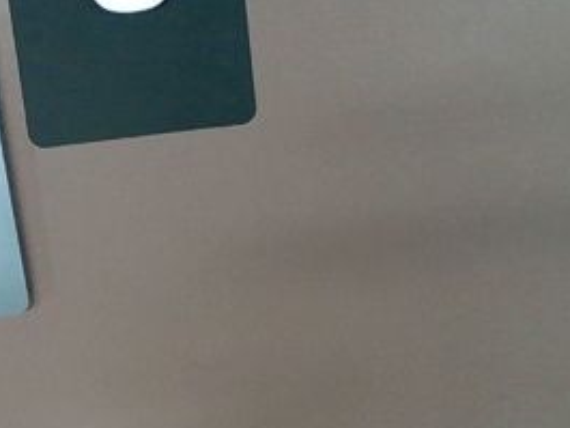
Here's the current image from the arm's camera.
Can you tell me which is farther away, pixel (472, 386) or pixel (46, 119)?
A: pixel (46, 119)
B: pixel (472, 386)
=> B
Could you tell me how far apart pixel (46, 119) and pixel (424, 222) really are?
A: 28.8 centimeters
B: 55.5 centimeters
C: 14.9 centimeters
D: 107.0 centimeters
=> A
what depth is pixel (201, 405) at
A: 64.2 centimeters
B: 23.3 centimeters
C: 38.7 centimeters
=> A
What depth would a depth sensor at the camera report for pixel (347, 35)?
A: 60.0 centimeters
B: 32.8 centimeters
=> A
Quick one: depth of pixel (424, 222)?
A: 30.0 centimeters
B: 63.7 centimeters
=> B
